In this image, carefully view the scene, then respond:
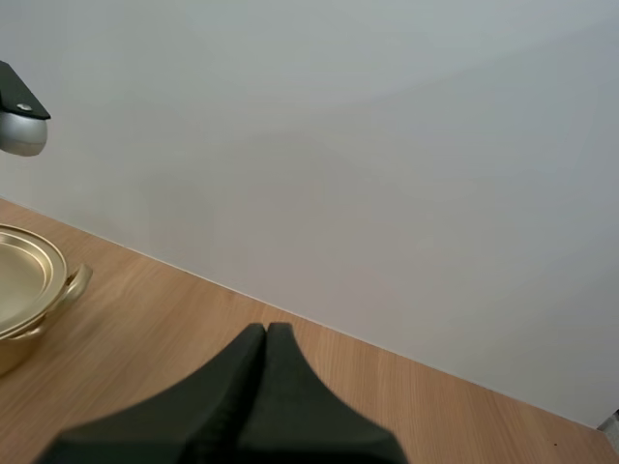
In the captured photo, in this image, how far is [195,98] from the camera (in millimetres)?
403

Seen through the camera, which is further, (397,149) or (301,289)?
(301,289)

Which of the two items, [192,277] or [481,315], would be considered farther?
[192,277]

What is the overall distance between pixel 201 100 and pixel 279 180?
0.119 meters

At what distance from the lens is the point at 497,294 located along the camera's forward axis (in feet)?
1.448

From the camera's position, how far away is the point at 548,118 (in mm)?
350

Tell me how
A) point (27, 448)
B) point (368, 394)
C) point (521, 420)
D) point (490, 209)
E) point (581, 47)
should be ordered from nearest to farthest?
point (27, 448)
point (581, 47)
point (490, 209)
point (368, 394)
point (521, 420)

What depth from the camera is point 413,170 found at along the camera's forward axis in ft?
1.294

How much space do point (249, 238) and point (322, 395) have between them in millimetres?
410

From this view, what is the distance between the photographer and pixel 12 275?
335mm

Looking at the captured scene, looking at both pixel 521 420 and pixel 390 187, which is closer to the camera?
pixel 390 187

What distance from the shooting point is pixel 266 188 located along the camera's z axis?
43.5 centimetres

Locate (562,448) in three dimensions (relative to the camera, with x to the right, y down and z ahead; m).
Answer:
(0.312, 0.264, 0.462)

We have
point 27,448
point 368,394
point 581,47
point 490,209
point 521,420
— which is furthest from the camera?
point 521,420

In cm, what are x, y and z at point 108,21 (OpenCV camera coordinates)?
(-21.0, -22.2, 38.4)

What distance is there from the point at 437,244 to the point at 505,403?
0.829 ft

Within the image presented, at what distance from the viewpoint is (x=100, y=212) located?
498 mm

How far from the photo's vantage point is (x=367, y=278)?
0.466 metres

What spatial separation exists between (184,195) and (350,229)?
8.19 inches

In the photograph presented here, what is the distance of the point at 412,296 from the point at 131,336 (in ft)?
1.072

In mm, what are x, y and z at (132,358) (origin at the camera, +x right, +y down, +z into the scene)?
(-183, 124, 378)

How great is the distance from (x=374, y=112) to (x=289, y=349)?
32.6 cm

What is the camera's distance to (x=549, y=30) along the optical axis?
0.320 metres
